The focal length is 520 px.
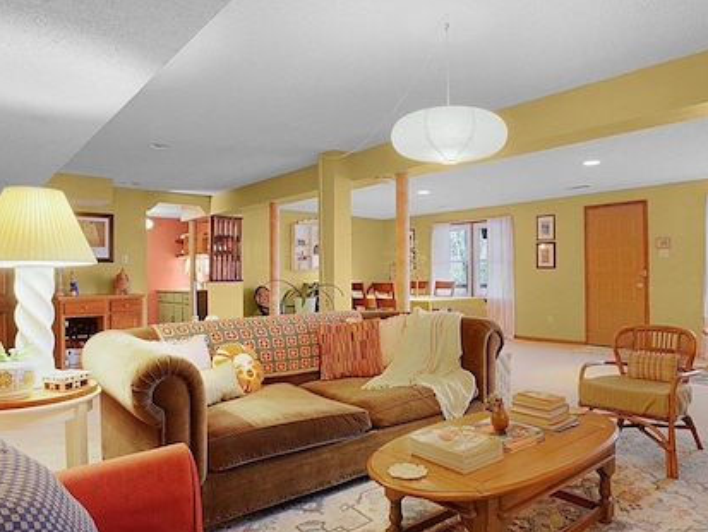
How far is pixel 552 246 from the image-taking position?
8.22m

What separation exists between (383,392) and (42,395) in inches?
64.0

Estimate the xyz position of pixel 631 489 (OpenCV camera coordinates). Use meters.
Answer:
(1.42, 1.14, 2.51)

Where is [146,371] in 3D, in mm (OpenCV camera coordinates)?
(-804, 417, 2155)

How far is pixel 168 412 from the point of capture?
7.20 feet

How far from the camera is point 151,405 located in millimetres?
2189

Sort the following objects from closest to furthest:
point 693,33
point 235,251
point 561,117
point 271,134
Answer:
point 693,33
point 561,117
point 271,134
point 235,251

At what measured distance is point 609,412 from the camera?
2977 millimetres

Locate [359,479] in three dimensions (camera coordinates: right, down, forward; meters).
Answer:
(0.04, 1.15, 2.82)

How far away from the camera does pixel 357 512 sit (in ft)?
8.05

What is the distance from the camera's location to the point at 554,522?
221cm

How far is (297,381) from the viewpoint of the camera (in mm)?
3446

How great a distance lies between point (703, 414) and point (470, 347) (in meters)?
2.15

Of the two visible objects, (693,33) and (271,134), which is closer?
(693,33)

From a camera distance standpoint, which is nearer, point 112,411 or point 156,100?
point 112,411

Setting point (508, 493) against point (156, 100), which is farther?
point (156, 100)

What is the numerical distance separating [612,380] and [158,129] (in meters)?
4.10

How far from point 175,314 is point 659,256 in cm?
755

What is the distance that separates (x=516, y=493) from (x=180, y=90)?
129 inches

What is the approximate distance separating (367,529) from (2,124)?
2852 millimetres

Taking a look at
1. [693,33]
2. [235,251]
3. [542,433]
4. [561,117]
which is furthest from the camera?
[235,251]

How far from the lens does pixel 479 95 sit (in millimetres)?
3621

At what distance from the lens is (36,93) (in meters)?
2.59
